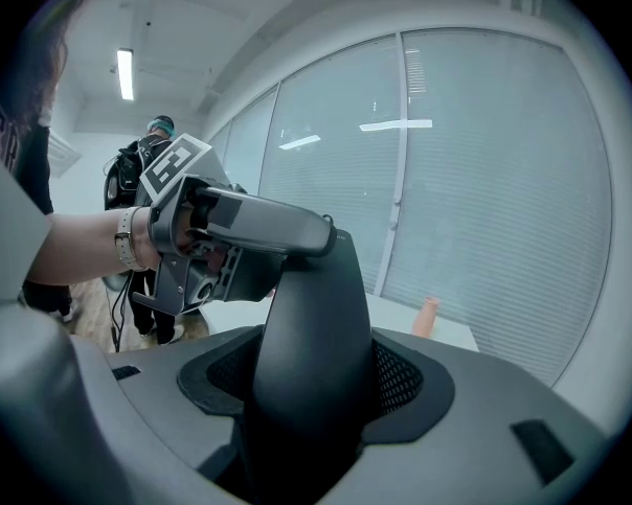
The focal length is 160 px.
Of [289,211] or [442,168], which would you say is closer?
[289,211]

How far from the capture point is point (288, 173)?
93.8cm

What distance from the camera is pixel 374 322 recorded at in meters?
0.480

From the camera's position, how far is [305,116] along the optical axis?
32.11 inches

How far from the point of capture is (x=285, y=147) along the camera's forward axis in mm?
939

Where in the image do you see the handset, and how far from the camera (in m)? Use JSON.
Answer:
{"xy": [312, 337], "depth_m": 0.082}

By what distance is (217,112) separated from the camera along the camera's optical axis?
6.312ft

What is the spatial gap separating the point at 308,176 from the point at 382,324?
81.1 centimetres

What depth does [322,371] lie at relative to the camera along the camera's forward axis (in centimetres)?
6.9

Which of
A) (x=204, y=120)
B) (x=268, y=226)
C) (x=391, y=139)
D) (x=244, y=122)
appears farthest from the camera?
(x=204, y=120)

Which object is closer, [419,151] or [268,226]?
[268,226]

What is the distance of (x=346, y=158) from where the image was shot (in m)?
0.693

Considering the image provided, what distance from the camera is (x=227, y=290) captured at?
0.148 m

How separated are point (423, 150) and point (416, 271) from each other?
49.2 centimetres

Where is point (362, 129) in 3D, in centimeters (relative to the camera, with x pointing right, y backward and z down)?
(22.6, -62.4, -59.0)

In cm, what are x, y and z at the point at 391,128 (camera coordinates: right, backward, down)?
(33.8, -54.7, -54.7)

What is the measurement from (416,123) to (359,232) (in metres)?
0.549

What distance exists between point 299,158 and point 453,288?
101.8 cm
